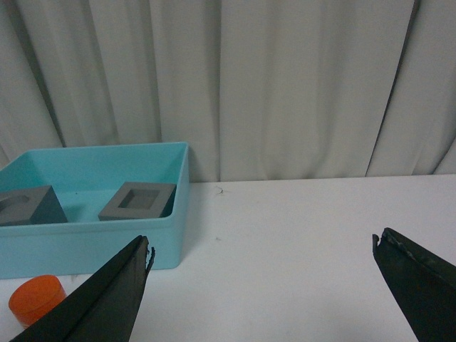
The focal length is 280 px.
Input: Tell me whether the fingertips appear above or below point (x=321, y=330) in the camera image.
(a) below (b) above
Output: b
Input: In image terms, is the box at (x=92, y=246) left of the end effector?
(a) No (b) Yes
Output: b
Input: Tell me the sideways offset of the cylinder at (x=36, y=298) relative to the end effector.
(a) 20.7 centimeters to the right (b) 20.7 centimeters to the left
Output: b
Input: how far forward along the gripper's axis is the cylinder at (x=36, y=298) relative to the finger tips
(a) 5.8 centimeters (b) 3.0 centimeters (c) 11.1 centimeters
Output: c
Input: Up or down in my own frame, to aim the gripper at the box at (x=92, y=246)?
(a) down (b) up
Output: a
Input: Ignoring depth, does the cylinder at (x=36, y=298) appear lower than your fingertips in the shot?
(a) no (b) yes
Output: b
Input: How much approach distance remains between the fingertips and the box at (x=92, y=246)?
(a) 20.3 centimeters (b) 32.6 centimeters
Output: a
